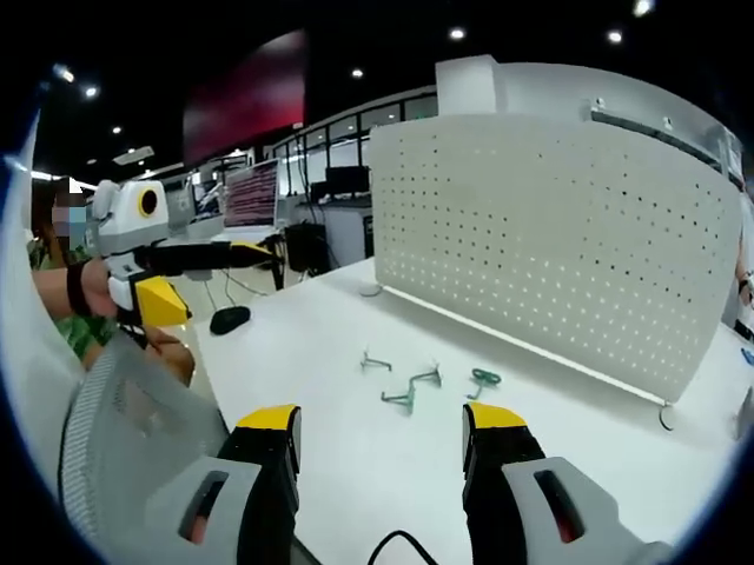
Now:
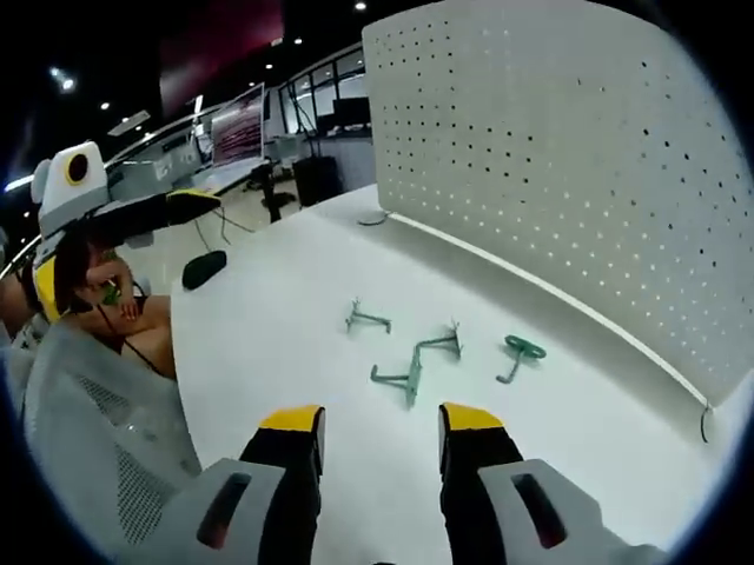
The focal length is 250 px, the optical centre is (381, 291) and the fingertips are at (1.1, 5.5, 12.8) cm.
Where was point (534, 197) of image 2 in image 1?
[507, 264]
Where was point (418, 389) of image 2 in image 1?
[414, 405]
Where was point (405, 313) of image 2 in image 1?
[401, 358]
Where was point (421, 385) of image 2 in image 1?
[415, 404]
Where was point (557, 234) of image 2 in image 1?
[526, 289]
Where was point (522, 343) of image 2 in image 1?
[484, 373]
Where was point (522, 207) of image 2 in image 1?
[492, 275]
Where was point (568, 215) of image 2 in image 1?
[535, 274]
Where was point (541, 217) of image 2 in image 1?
[512, 277]
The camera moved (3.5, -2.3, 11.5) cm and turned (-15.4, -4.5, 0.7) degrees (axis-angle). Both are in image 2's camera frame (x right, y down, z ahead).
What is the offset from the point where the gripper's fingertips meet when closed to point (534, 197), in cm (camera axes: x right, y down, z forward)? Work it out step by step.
Same point in image 1: (507, 264)
Lens distortion: too large to triangulate
Depth by eye ≈ 23.1 cm
Right of the camera ≈ 17.5 cm
Down from the camera ≈ -10.8 cm
Offset = (right, down, depth) - fingertips = (17.5, -10.8, 23.1) - (1.1, 5.5, 12.8) = (16.4, -16.3, 10.3) cm
Between the fingers? no
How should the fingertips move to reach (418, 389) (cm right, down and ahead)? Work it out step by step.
Same point in image 1: (414, 405)
Lens distortion: too large to triangulate
Depth by eye ≈ 20.0 cm
Right of the camera ≈ 3.2 cm
Down from the camera ≈ 8.3 cm
Offset = (right, down, depth) - fingertips = (3.2, 8.3, 20.0) - (1.1, 5.5, 12.8) = (2.1, 2.8, 7.2) cm
Between the fingers? no
